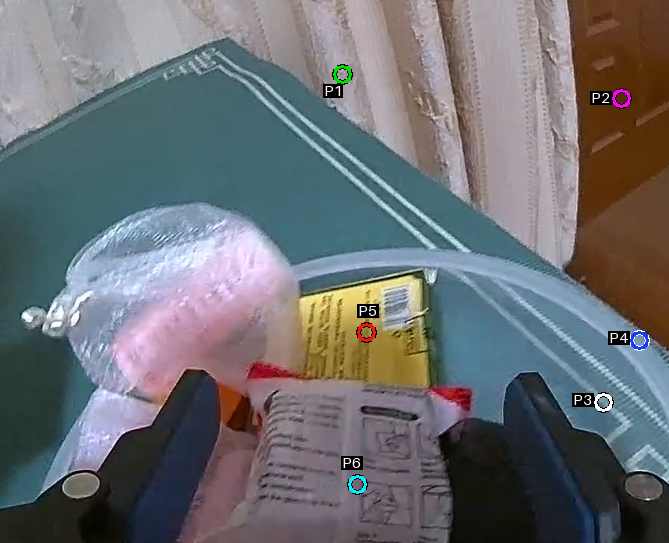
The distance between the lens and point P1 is 66.9 cm.
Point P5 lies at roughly 18.4 cm from the camera.
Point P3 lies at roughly 17.8 cm from the camera.
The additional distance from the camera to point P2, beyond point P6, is 99.5 cm.
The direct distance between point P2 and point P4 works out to 120.5 cm.
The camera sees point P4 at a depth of 15.3 cm.
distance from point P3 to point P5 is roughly 9.4 cm
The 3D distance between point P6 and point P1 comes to 63.5 cm.
